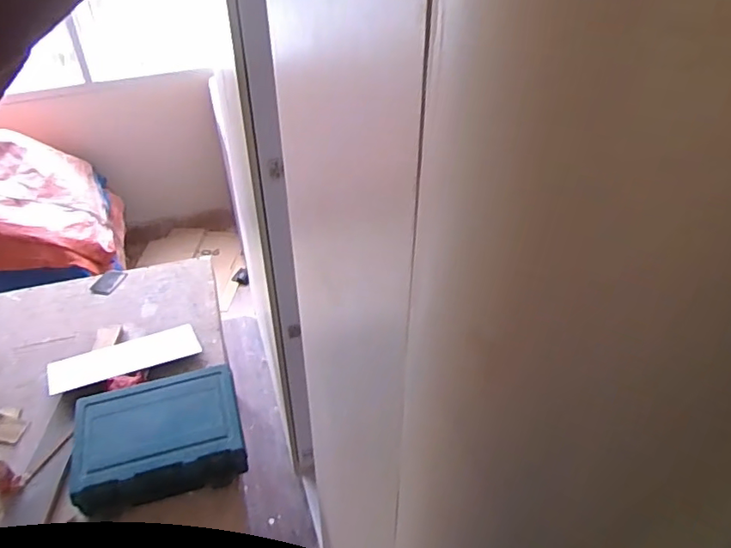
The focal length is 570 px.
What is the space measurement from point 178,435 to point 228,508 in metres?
0.22

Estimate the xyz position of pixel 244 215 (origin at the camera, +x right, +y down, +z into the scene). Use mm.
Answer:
(-544, -264, 2529)

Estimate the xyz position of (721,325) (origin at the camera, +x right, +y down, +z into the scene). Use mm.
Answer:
(230, 34, 383)

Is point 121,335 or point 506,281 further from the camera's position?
point 121,335

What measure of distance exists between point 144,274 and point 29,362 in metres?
0.51

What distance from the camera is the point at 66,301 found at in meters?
1.92

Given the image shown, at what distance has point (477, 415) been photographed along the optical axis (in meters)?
0.44

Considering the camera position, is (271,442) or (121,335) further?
(271,442)

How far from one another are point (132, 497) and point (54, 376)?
489mm

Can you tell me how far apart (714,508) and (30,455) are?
1.60 metres

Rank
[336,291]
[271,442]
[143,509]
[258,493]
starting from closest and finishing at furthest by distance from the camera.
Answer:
1. [336,291]
2. [143,509]
3. [258,493]
4. [271,442]

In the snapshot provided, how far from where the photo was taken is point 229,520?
1381 millimetres

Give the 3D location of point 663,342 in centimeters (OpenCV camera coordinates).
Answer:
(20.1, 4.6, 39.9)

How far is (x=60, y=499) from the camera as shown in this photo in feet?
4.27

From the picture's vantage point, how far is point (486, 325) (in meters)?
0.40

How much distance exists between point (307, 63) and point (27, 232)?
217.7 cm

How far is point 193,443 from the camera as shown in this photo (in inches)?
54.30

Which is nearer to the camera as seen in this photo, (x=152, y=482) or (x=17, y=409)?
(x=152, y=482)

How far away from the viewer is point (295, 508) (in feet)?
7.11

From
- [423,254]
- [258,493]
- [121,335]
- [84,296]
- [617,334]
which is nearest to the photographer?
[423,254]

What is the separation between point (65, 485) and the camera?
1.32m

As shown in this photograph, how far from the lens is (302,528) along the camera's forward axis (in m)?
2.14

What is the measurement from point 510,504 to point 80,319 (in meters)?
1.73
